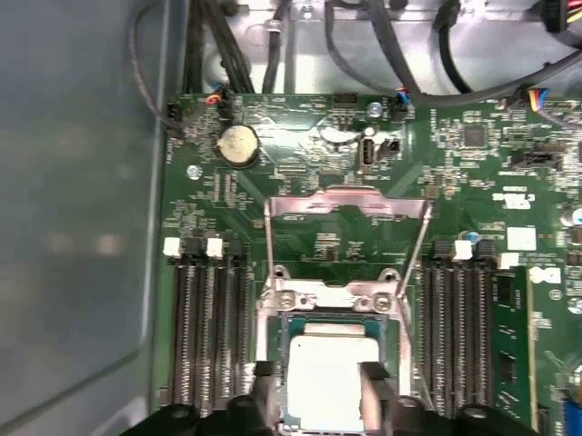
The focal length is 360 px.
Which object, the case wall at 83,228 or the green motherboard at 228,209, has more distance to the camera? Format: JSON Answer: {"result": "green motherboard"}
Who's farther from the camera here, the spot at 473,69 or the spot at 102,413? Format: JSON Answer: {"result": "spot at 473,69"}
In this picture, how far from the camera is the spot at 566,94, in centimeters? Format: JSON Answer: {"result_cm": 19.8}
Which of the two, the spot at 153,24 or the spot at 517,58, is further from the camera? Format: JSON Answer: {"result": "spot at 517,58"}
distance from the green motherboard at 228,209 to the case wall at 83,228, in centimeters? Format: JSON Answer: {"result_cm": 7.4}
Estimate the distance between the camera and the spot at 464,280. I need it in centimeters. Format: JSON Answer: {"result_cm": 17.5}
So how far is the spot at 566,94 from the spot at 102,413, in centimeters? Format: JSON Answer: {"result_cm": 27.7}
